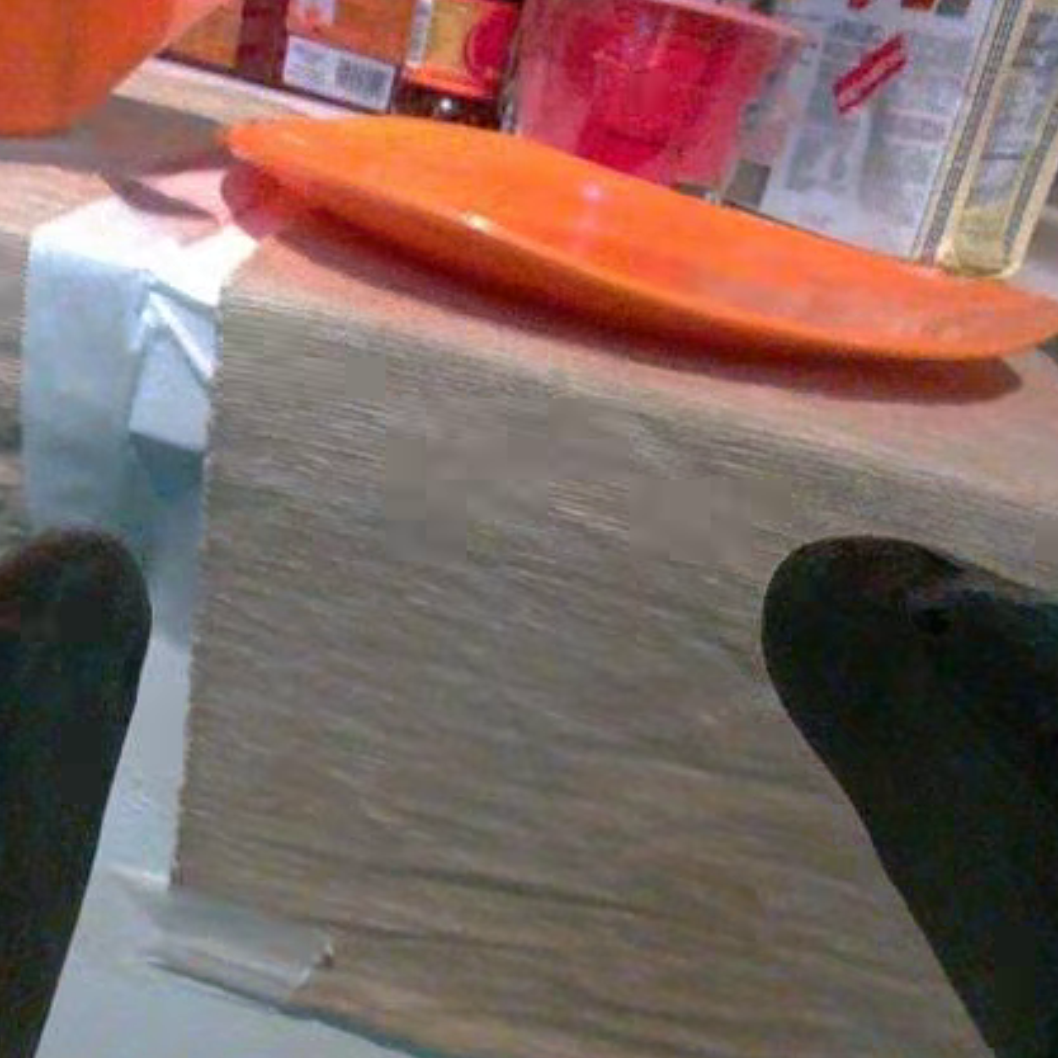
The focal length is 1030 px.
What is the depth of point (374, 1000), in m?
0.28
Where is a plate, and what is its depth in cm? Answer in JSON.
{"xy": [455, 222], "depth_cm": 18.9}
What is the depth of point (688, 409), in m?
0.18
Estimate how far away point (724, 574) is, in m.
0.20
